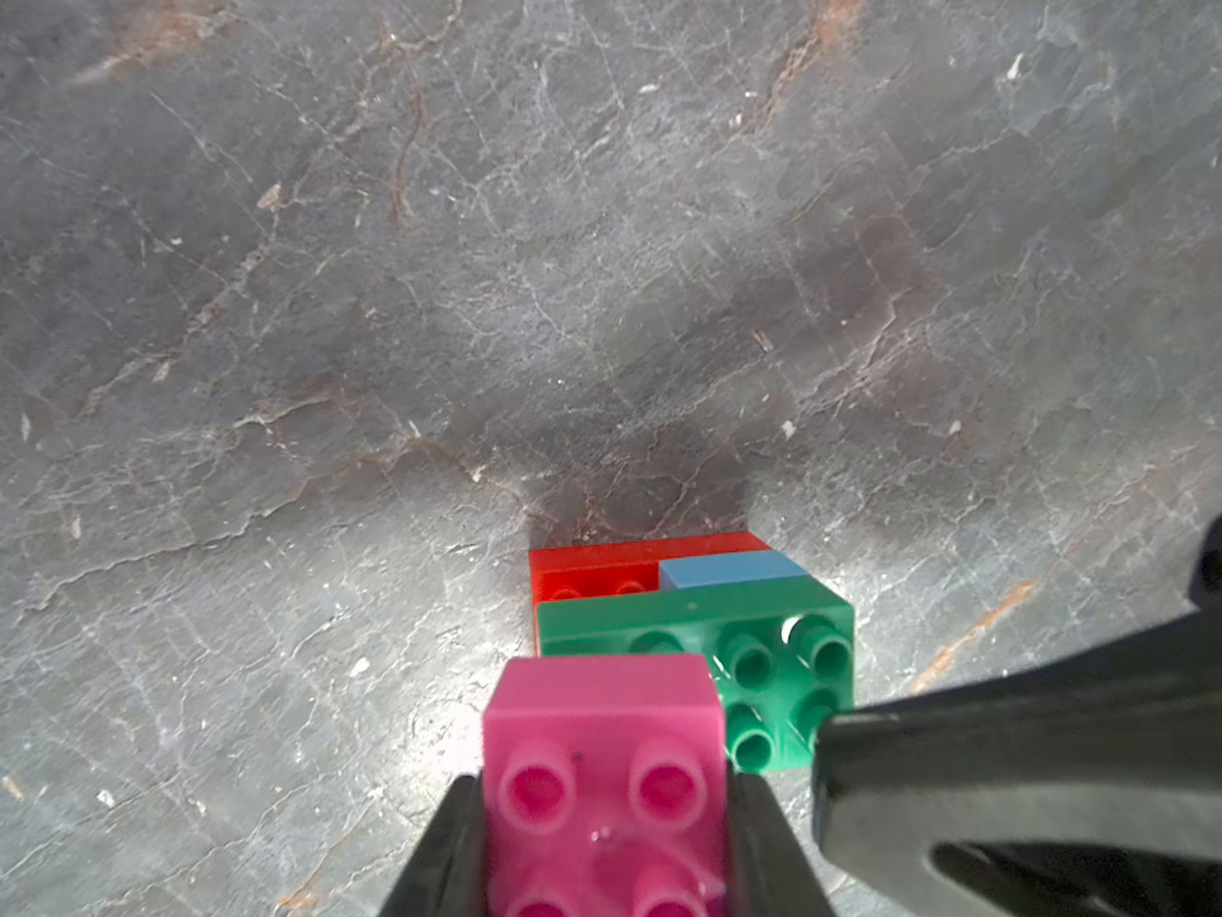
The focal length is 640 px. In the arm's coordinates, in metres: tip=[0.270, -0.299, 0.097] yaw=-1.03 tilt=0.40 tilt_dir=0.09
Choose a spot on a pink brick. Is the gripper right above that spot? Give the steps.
Pink brick: at (604, 813)
Where the gripper would land: (599, 823)
Error right in the picture ≈ -0.001 m
Error up in the picture ≈ 0.010 m
Picture right, in the arm's axes = (cos(yaw), sin(yaw)) = (cos(-1.03), sin(-1.03)) = (0.515, -0.857)
Picture up, in the arm's axes = (-sin(yaw), cos(yaw)) = (0.857, 0.515)
Move = error right * picture right + error up * picture up = -0.001 * (0.515, -0.857) + 0.010 * (0.857, 0.515) = (0.008, 0.006) m
Goal = tip + move = (0.270, -0.299) + (0.008, 0.006) = (0.278, -0.293) m
Distance to move = sqrt(0.008^2 + 0.006^2) = 0.010 m
Lined up (within 0.02 m)? 0.010 < 0.02, so yes
